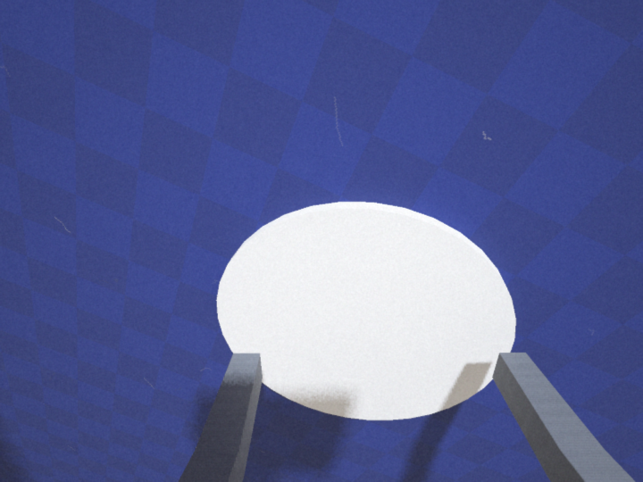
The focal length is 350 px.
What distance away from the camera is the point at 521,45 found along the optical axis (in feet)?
0.247

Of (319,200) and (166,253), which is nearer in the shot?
(319,200)

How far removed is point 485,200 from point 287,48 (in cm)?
6.4

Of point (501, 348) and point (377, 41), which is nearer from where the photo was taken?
point (377, 41)

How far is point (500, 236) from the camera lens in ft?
0.330

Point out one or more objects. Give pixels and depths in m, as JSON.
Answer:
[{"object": "coaster", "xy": [366, 311], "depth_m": 0.119}]

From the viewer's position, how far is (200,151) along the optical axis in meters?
0.100

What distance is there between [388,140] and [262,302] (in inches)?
2.73

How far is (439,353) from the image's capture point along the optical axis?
0.124m

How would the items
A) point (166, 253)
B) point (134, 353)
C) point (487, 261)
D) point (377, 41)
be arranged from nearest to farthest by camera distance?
point (377, 41), point (487, 261), point (166, 253), point (134, 353)

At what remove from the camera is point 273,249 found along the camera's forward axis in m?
0.110

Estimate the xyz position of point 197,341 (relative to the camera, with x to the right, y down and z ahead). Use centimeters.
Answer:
(-5.2, 4.2, 14.8)

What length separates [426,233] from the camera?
0.325ft

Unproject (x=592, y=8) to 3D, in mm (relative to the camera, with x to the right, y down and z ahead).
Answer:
(54, -47, 70)

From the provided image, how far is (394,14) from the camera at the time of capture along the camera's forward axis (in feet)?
0.249

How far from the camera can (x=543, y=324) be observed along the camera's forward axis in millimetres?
115

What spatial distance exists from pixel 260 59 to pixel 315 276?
6.4 centimetres

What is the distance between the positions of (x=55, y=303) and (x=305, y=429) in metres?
0.127
